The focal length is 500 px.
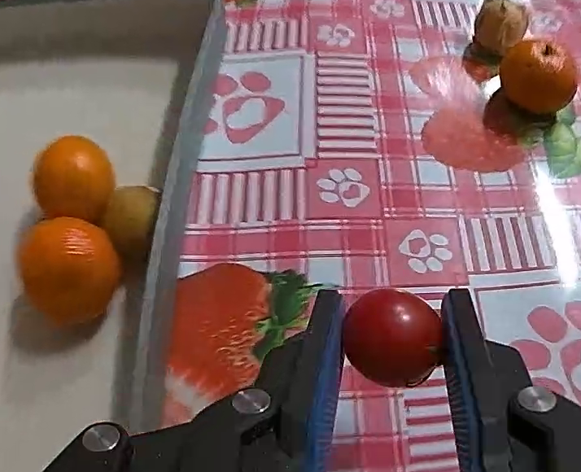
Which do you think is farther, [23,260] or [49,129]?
[49,129]

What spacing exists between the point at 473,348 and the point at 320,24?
0.676 ft

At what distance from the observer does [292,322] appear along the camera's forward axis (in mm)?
171

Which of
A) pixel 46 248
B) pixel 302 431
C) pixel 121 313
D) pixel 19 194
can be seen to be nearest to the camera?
pixel 302 431

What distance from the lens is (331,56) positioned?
23.2cm

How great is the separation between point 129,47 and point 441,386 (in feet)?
0.70

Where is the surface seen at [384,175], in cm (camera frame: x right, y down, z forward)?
(3.8, -2.4, 19.9)

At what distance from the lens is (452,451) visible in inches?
5.75

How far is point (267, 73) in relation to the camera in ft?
0.76

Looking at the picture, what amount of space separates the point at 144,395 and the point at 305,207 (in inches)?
3.77

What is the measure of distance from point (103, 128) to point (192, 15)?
0.07 m

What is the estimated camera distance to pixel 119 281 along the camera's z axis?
0.544 feet

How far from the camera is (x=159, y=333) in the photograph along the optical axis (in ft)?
0.49

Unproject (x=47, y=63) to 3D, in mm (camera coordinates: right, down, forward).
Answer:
(-137, -88, 240)

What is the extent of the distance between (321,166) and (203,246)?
0.06m

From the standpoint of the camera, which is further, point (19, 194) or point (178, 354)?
point (19, 194)

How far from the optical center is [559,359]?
0.516 feet

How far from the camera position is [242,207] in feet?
0.64

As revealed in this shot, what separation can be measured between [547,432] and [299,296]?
117 mm

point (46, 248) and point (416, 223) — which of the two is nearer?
point (46, 248)

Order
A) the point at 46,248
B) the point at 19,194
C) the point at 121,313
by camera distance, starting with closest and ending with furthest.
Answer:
1. the point at 46,248
2. the point at 121,313
3. the point at 19,194

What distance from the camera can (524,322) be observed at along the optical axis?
16.5cm

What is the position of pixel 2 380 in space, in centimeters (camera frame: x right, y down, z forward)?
(-11.0, 5.6, 16.1)
